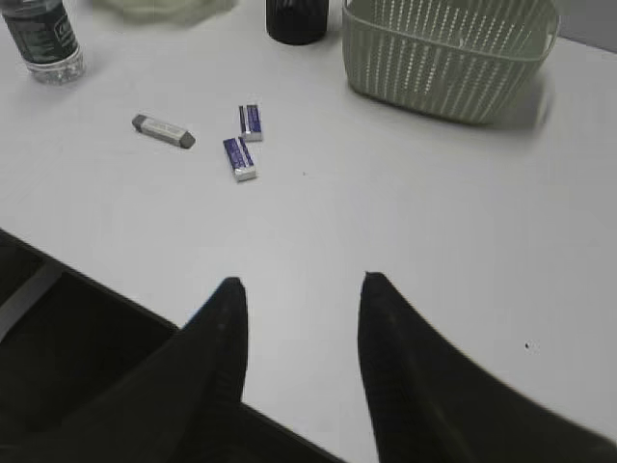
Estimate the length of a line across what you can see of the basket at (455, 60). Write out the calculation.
Real span ~ 19.2 cm
Edges: (344, 62), (542, 62)
Apparent span = 542 - 344 = 198 px
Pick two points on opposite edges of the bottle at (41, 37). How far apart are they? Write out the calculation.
Real span ~ 5.5 cm
Edges: (18, 47), (70, 27)
Apparent span = sqrt((70 - 18)**2 + (47 - 27)**2) = 56 px
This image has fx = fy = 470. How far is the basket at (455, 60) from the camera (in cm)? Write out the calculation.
Distance = focal length * real span / apparent span = 470 * 19.2 / 198 = 45.6 cm
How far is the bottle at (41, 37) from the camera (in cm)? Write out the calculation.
Distance = focal length * real span / apparent span = 470 * 5.5 / 56 = 46.2 cm
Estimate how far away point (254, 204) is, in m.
0.431
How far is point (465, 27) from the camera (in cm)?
56.5
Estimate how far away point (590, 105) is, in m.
0.539
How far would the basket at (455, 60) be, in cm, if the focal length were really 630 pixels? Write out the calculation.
Distance = focal length * real span / apparent span = 630 * 19.2 / 198 = 61.1 cm
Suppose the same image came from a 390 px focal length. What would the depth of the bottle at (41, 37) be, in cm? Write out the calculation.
Distance = focal length * real span / apparent span = 390 * 5.5 / 56 = 38.3 cm
